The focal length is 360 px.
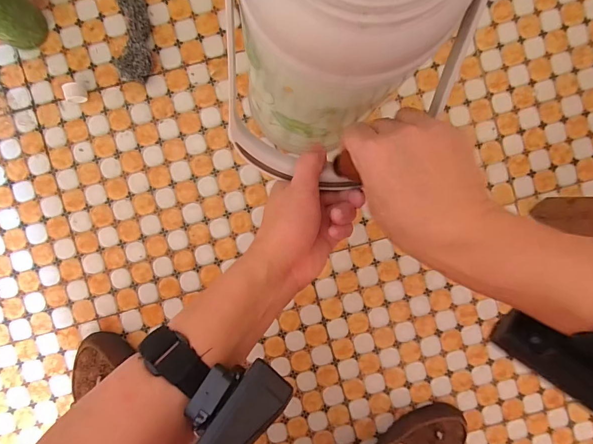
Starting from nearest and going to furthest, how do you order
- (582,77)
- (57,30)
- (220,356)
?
1. (220,356)
2. (57,30)
3. (582,77)

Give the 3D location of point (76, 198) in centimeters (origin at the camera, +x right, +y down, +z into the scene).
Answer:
(-30.0, -3.2, 47.8)

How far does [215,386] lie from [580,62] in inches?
24.12

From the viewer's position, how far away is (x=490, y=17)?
1.662 ft

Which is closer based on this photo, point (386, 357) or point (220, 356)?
point (220, 356)

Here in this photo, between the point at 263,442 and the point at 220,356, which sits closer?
the point at 220,356

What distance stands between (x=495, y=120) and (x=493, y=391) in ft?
1.255

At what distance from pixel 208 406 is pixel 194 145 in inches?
14.15

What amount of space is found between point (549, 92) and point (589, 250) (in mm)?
413

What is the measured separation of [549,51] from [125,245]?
635mm

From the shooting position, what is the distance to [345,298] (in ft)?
1.692

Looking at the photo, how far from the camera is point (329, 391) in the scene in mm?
521

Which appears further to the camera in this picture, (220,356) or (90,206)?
(90,206)

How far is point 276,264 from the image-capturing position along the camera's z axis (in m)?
0.269

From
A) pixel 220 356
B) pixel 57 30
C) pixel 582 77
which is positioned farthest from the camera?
pixel 582 77

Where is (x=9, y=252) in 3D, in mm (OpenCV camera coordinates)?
(-392, 42, 473)

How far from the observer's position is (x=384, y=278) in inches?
20.38

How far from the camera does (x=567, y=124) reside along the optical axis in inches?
20.51

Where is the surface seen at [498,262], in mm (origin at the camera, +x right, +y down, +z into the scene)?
(112, 22, 210)

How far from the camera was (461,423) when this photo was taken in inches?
20.07

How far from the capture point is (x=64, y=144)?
1.546 feet

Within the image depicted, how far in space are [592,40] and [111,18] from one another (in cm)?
64.5

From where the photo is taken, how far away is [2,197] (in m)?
0.469
